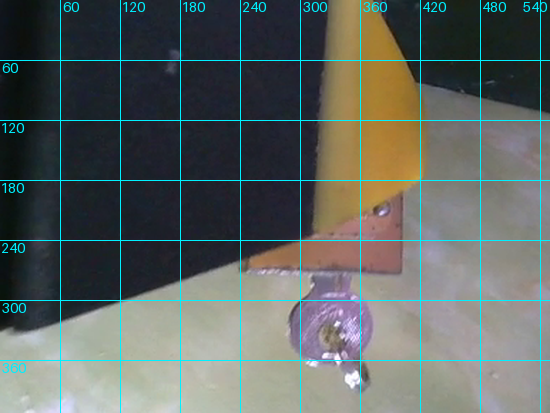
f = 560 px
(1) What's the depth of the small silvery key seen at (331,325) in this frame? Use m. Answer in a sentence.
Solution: Looking through the camera, the small silvery key seen at (331,325) is about 0.110m away.
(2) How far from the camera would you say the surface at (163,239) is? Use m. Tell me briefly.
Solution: The surface at (163,239) sits 0.066m from the camera.
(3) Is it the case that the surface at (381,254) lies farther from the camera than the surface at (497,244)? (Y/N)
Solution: N
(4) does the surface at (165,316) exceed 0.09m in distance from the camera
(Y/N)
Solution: Y
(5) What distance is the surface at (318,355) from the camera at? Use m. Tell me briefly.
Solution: The surface at (318,355) appears at a camera distance of 0.109m.
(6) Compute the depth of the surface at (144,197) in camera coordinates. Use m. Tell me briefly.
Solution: The camera depth at the surface at (144,197) is 0.065m.
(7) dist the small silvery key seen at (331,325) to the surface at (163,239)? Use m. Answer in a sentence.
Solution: A string stretched from the small silvery key seen at (331,325) to the surface at (163,239) would measure 0.054m.
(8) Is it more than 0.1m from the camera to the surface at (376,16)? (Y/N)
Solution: N
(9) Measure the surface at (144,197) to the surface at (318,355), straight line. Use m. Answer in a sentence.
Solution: The direct distance between the surface at (144,197) and the surface at (318,355) works out to 0.058m.
